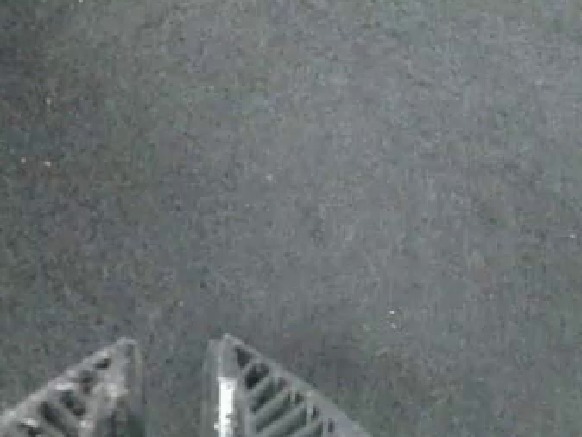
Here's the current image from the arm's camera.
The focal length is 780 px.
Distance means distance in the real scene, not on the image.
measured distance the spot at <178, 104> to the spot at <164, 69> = 9 mm.
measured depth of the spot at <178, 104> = 178 mm.
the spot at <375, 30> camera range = 201 mm.
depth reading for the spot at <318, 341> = 172 mm.
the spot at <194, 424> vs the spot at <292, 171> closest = The spot at <194, 424>.
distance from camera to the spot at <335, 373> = 171 mm.
